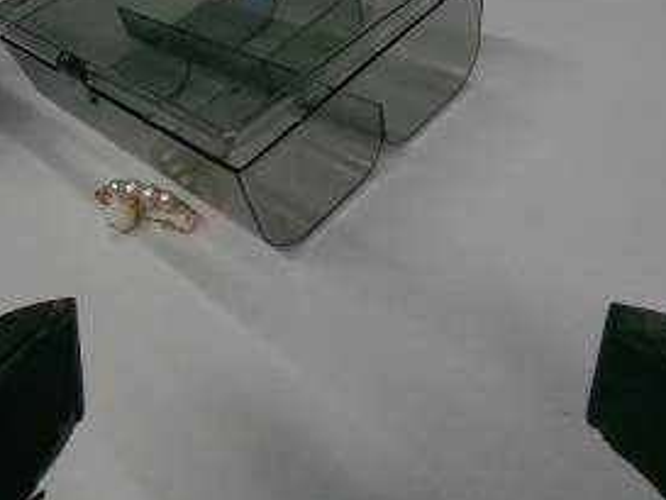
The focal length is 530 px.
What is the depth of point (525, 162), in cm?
18.7
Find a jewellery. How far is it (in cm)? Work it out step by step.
Location: (135, 201)
Edges: (105, 205), (190, 208)
Size in pixels = sqrt((190 - 105)**2 + (208 - 205)**2) = 85 px
Actual size ~ 3.6 cm
Distance from the camera = focal length * actual size / size in pixels = 530 * 3.6 / 85 = 22.4 cm
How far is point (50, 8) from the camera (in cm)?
25.8
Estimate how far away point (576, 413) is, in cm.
13.5
